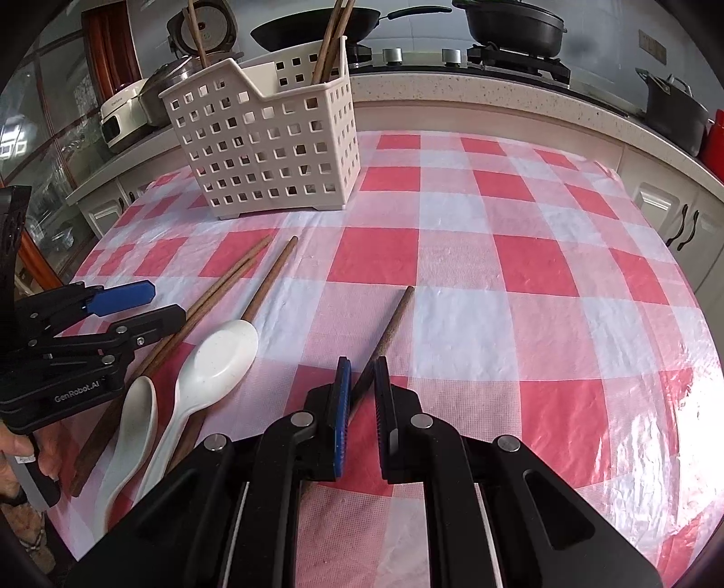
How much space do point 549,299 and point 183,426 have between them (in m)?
0.217

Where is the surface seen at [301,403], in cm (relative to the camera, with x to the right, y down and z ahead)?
(-3.0, 5.0, 12.6)

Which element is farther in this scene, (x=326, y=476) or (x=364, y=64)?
(x=364, y=64)

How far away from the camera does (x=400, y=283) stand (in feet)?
0.549

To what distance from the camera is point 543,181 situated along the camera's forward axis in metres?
0.240

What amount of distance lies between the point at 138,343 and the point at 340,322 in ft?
0.392

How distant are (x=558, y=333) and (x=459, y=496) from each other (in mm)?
124

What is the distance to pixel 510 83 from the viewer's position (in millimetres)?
249

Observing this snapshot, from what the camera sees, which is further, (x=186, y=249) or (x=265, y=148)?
(x=186, y=249)

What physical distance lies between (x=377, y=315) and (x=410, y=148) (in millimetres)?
254

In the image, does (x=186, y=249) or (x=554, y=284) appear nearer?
(x=554, y=284)

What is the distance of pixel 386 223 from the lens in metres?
0.208

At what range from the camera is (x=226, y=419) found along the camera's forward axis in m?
0.122

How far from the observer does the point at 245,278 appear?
7.36 inches

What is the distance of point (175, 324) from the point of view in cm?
14.7

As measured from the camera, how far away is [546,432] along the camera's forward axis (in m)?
0.099

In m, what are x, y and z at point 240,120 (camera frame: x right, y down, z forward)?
(-0.093, -0.135, 0.165)

